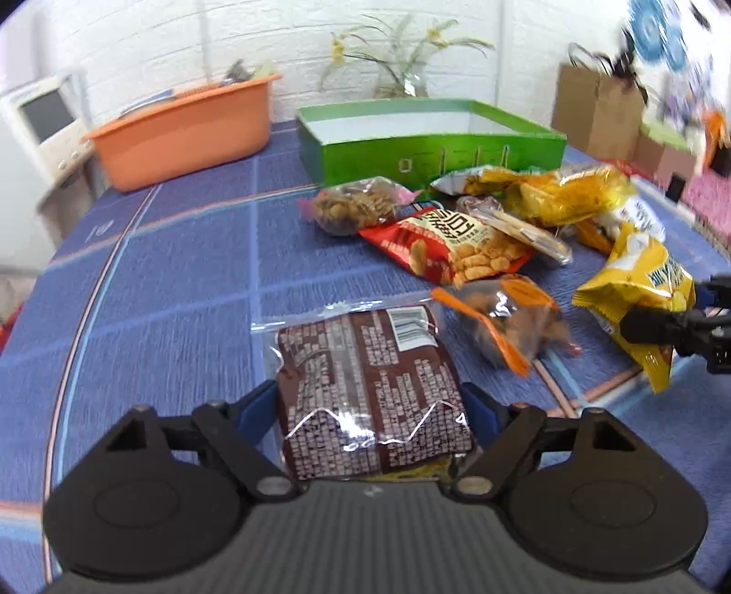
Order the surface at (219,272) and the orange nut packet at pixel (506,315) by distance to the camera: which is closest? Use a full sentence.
When the surface at (219,272) and the orange nut packet at pixel (506,315) are compared by distance to the camera, the closer is the orange nut packet at pixel (506,315).

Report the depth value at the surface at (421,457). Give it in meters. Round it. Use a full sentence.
Relative to the camera, the surface at (421,457) sits at a depth of 0.12m.

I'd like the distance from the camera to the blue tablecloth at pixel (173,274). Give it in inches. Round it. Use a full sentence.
The range from the camera to the blue tablecloth at pixel (173,274) is 10in.

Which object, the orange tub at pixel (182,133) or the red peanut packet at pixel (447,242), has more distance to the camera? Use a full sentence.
In this photo, of the orange tub at pixel (182,133) and the red peanut packet at pixel (447,242), the more distant one is the orange tub.

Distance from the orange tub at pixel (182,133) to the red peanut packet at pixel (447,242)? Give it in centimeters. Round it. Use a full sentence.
The Euclidean distance from the red peanut packet at pixel (447,242) to the orange tub at pixel (182,133) measures 40cm.

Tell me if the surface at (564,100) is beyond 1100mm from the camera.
No.

